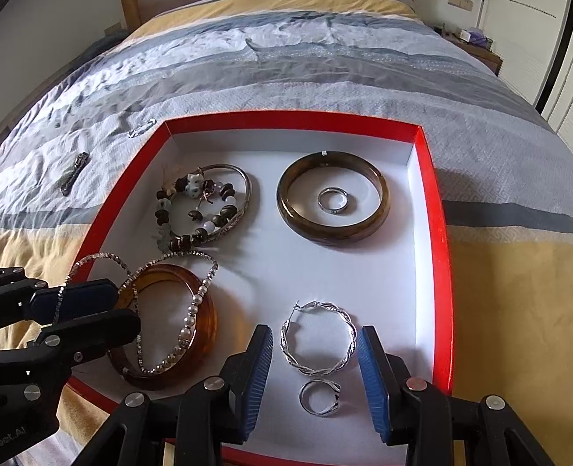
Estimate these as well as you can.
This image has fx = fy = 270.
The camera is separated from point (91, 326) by 9 cm.
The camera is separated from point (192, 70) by 40 cm.
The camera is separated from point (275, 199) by 18 cm.
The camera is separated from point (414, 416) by 6 cm.
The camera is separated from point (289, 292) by 15 cm.
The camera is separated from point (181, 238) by 16 cm.
